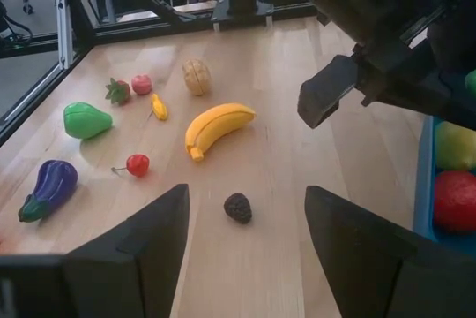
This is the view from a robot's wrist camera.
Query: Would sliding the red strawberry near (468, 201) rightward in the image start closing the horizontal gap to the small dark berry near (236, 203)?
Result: no
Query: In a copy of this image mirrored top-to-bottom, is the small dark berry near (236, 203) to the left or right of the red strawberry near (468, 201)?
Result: left
